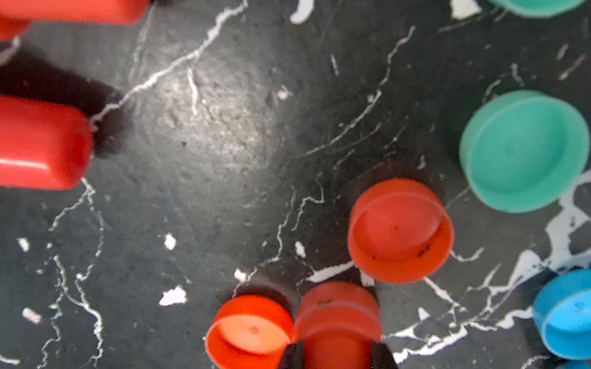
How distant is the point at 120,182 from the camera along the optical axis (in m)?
0.089

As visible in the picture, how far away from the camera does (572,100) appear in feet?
0.215

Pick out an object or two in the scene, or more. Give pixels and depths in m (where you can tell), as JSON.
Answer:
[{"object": "small red plastic stamp", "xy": [336, 312]}, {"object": "black marble table", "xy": [207, 104], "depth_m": 0.077}]

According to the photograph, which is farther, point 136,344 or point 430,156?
point 136,344

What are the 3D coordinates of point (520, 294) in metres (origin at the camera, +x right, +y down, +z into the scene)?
(0.062, 0.028, 0.091)

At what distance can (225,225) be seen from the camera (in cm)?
9.1

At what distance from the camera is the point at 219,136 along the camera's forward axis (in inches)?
3.16

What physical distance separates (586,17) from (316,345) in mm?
87

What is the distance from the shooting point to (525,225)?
0.264ft

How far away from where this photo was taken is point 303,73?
7.1cm

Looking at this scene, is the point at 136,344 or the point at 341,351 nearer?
the point at 341,351

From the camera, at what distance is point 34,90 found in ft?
0.263

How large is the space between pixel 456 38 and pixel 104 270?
0.103 metres

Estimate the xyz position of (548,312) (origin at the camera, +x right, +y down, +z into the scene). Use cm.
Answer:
(6.8, 3.2, 8.8)

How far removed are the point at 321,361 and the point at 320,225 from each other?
29 millimetres

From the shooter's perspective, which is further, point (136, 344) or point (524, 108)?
point (136, 344)

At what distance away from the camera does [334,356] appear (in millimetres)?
84

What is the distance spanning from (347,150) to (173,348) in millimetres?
82
